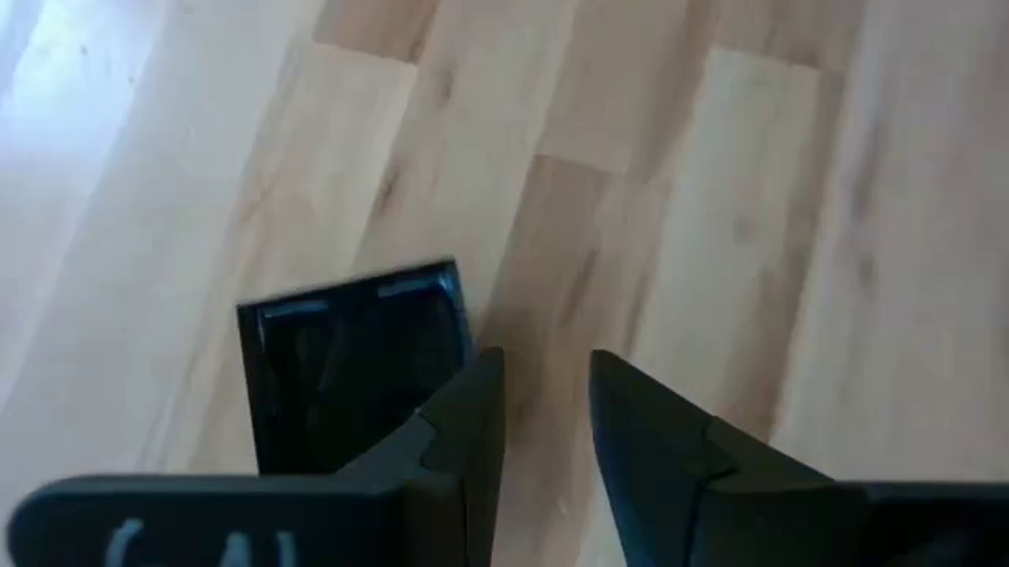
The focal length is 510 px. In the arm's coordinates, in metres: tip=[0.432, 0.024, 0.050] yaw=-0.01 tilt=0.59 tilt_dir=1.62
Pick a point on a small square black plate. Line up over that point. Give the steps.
Small square black plate: pixel (355, 370)
Spot straight below the gripper: (549, 386)
Gap right in the picture: about -0.054 m
Gap up in the picture: about 0.004 m
Picture right, in the arm's axes = (cos(yaw), sin(yaw)) = (cos(-0.01), sin(-0.01)) = (1.000, -0.010)
Picture up, in the arm's axes = (-sin(yaw), cos(yaw)) = (0.010, 1.000)
Move = gap right * picture right + gap up * picture up = -0.054 * (1.000, -0.010) + 0.004 * (0.010, 1.000) = (-0.054, 0.005) m
New position = tip + move = (0.432, 0.024) + (-0.054, 0.005) = (0.378, 0.029) m
Distance to move = sqrt((-0.054)^2 + 0.005^2) = 0.054 m
Lined up already (within 0.02 m)? 0.054 >= 0.02, so no
